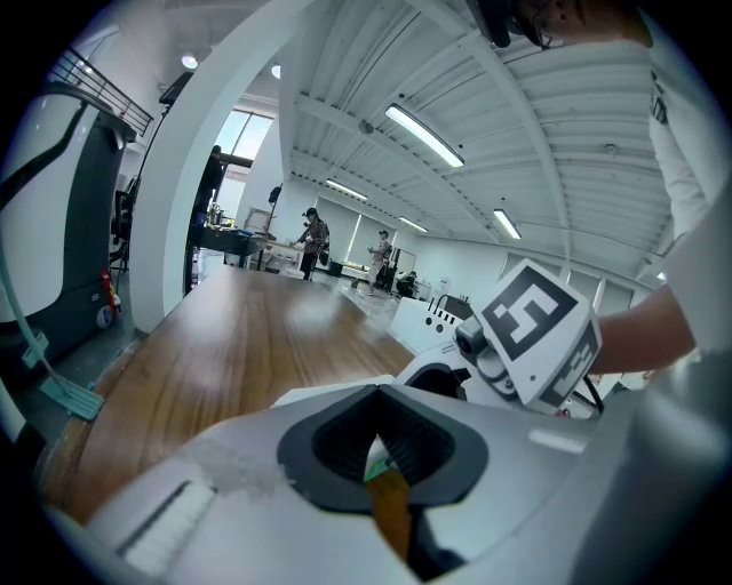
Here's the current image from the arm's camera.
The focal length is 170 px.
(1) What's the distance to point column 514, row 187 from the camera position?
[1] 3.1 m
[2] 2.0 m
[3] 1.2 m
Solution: [2]
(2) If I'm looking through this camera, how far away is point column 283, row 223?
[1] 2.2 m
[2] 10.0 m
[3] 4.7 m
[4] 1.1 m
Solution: [3]
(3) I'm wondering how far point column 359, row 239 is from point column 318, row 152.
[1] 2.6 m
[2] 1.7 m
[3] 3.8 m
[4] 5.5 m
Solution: [1]
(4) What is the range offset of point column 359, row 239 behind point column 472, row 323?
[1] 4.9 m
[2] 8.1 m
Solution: [1]
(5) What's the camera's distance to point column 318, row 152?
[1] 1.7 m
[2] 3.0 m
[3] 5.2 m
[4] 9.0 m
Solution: [2]
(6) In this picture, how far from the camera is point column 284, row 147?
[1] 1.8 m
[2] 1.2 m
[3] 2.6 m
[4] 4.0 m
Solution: [3]
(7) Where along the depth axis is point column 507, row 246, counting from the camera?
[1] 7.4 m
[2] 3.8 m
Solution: [2]
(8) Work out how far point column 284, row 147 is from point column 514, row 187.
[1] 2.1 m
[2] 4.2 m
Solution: [2]
